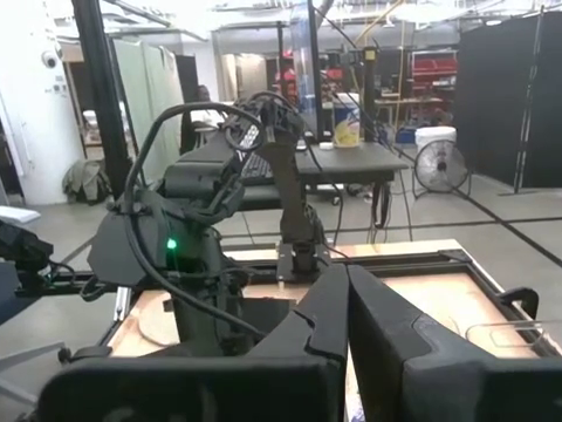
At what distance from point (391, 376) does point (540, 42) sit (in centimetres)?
426.4

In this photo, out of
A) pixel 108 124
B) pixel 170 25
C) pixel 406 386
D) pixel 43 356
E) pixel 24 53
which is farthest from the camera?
pixel 170 25

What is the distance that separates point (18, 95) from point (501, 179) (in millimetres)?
4827

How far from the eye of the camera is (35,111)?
3.79 meters

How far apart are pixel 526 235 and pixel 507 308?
256.8cm

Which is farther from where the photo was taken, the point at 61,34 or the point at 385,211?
the point at 61,34

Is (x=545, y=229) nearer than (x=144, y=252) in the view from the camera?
No

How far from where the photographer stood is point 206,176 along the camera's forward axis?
368 millimetres

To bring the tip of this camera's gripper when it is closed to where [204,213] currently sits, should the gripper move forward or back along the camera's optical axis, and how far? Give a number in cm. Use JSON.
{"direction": "forward", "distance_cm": 23.9}

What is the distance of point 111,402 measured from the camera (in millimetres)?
37

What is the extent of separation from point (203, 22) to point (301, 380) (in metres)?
5.22

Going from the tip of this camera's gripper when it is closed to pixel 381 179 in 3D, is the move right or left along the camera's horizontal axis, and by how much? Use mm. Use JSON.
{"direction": "right", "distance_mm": 317}

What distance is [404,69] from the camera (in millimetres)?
4376

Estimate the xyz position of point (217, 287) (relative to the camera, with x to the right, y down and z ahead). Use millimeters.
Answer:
(-58, 70, 352)

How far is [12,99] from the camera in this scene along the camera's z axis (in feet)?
11.99

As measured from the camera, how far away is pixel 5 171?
13.236ft

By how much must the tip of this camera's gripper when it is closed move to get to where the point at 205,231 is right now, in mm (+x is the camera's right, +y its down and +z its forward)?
(-89, 0, 257)

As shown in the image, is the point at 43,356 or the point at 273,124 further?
the point at 43,356

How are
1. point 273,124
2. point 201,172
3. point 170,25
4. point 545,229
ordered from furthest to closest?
point 170,25 > point 545,229 > point 273,124 > point 201,172

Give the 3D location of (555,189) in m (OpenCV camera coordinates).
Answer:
(2.750, -0.218, 3.583)

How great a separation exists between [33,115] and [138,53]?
1281 millimetres

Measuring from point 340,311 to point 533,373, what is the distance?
0.141 feet

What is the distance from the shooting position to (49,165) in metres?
3.99

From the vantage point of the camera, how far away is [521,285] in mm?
2171

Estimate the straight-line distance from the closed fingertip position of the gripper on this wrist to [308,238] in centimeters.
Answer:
69.5

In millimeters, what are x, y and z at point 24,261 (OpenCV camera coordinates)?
(-548, 109, 847)

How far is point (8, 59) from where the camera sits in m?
3.58
